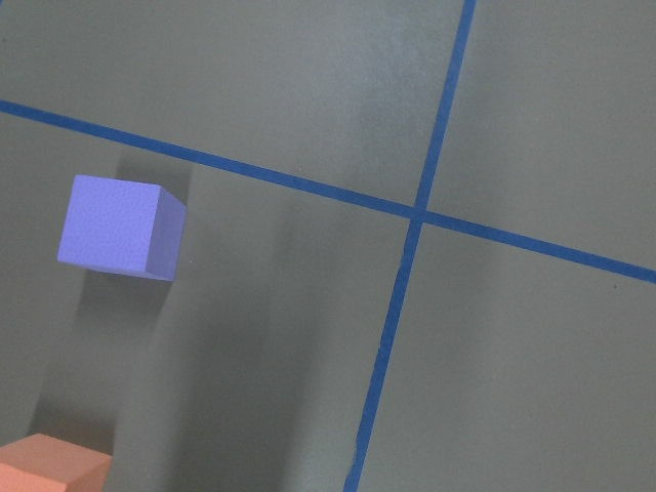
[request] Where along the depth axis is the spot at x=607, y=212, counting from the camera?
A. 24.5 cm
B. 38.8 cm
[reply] B
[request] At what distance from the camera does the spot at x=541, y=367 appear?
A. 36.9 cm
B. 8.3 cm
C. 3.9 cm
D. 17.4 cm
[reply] A
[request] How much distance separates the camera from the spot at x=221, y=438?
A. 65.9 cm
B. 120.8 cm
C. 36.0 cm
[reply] C
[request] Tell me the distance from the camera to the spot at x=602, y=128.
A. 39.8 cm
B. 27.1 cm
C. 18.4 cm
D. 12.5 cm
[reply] A
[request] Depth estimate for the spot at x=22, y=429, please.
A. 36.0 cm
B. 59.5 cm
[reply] A
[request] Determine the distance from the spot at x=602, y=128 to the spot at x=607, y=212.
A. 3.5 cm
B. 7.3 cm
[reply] B
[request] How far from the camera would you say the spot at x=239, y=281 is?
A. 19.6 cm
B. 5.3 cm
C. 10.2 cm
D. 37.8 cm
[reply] D
